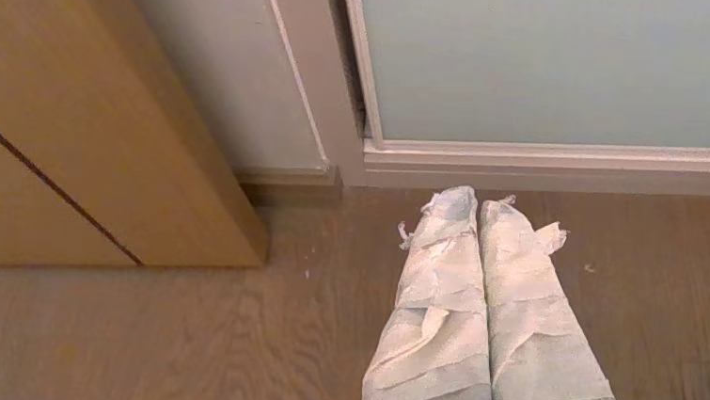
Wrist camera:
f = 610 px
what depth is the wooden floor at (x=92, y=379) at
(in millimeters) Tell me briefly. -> Around 720 mm.
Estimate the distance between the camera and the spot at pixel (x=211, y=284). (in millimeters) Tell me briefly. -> 756 mm or so.
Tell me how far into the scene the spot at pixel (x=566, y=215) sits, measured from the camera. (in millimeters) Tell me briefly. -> 735 mm.
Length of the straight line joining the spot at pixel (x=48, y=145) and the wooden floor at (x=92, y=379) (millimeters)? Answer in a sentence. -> It's about 314 mm.
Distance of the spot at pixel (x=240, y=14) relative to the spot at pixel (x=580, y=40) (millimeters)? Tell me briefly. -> Close to 312 mm.
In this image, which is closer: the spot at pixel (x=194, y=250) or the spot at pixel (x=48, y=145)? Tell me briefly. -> The spot at pixel (x=48, y=145), I think.
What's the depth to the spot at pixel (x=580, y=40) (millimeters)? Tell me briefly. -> Approximately 568 mm.
